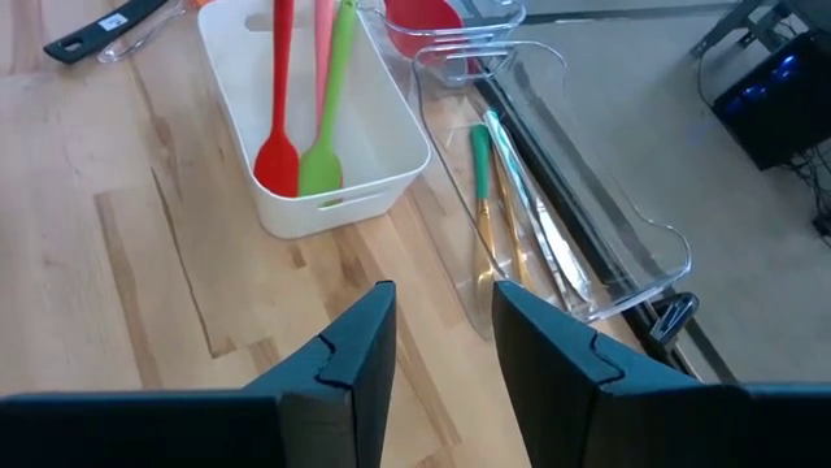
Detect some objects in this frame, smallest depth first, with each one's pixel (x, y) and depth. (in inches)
- red silicone spoon: [277, 164], 13.8 in
- green silicone spatula: [321, 170], 14.2 in
- black handled utensil: [79, 44], 14.6 in
- pink utensil: [321, 60], 14.7 in
- gold utensil: [481, 320], 14.8 in
- white plastic bin: [381, 144], 15.7 in
- silver knife: [556, 251], 17.1 in
- clear plastic tray: [618, 258], 17.3 in
- gold utensil: [501, 177], 17.6 in

